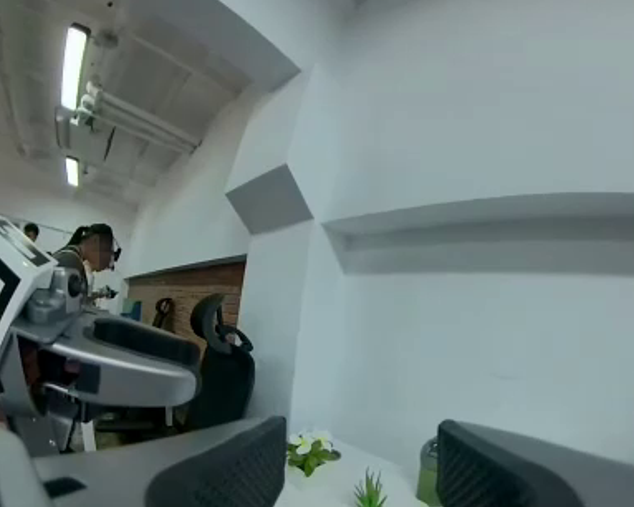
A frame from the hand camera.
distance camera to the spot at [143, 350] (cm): 19
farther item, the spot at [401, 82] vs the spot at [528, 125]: spot at [401, 82]
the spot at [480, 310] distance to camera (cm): 58
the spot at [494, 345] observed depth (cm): 52
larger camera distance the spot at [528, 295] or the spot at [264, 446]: spot at [528, 295]
